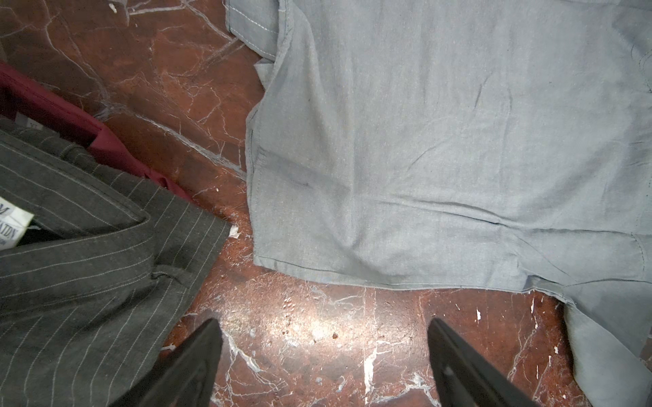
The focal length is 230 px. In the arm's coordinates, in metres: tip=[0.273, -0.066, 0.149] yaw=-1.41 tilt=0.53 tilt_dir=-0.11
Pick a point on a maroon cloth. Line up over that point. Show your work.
Maroon cloth: pixel (96, 141)
Spot straight below the gripper: (302, 268)
Error right in the picture: about -0.149 m
Error up in the picture: about 0.096 m
Picture right, in the arm's axes = (cos(yaw), sin(yaw)) = (cos(-1.41), sin(-1.41)) = (0.160, -0.987)
Picture up, in the arm's axes = (-sin(yaw), cos(yaw)) = (0.987, 0.160)
Move = error right * picture right + error up * picture up = -0.149 * (0.160, -0.987) + 0.096 * (0.987, 0.160) = (0.071, 0.162) m
Goal = tip + move = (0.273, -0.066) + (0.071, 0.162) = (0.344, 0.096) m
Length of the move = sqrt(0.071^2 + 0.162^2) = 0.177 m
Lined up before the move (within 0.02 m)? 0.177 >= 0.02, so no
